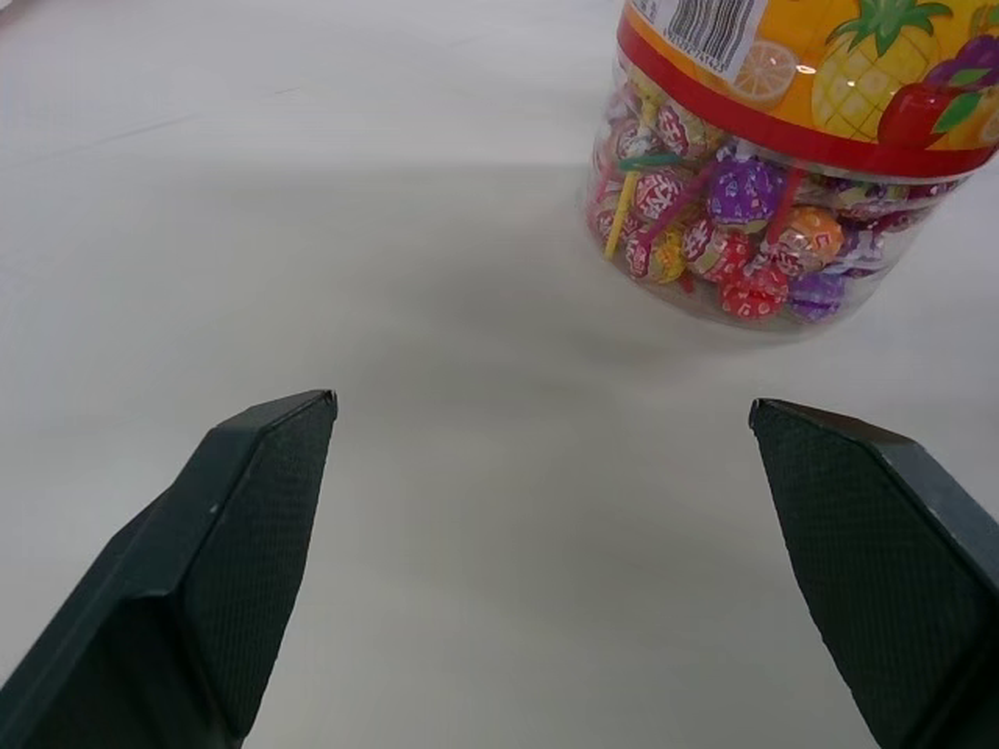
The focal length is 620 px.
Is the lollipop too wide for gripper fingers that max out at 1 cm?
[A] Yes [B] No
[A]

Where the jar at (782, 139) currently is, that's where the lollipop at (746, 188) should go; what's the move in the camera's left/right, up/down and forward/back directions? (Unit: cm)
0.4 cm to the right, 0.9 cm up, 1.6 cm back

